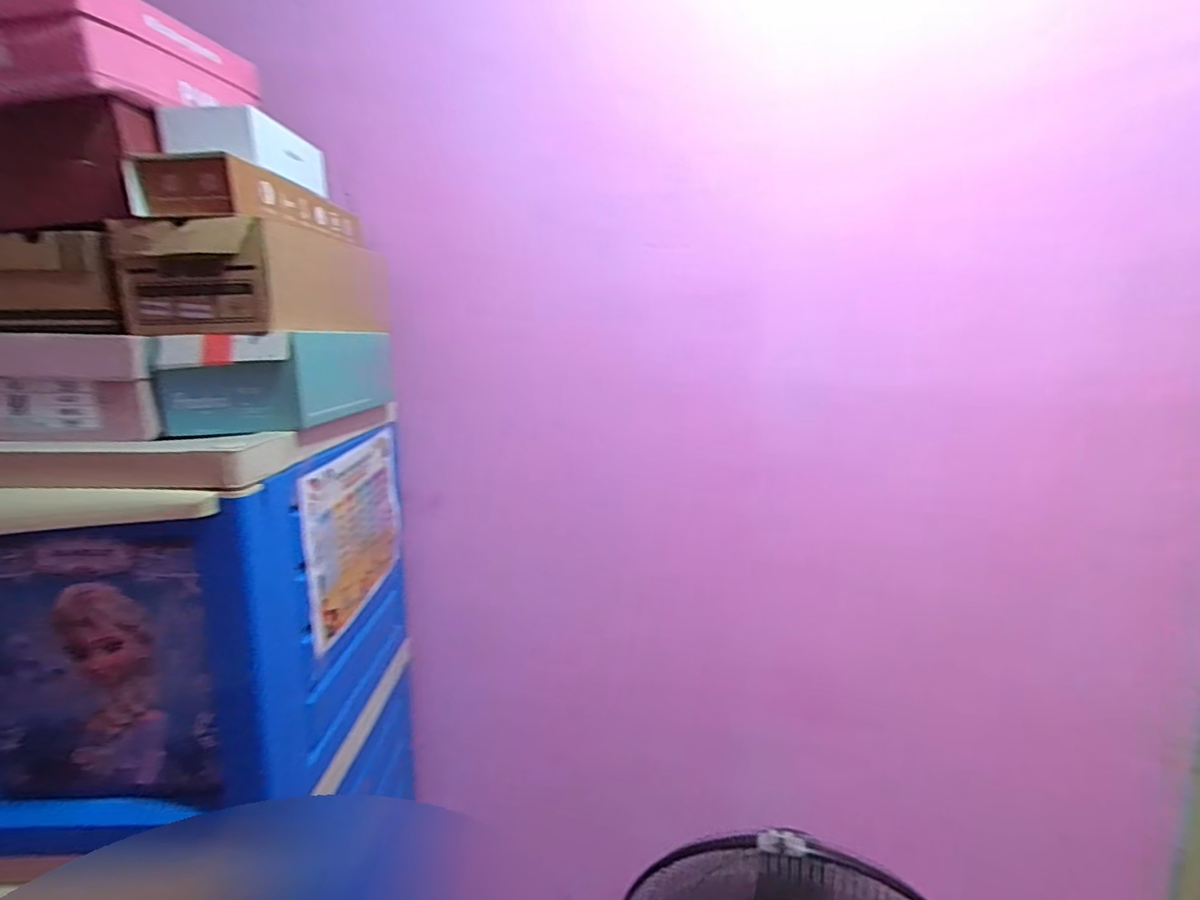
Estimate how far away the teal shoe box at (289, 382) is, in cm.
76.5
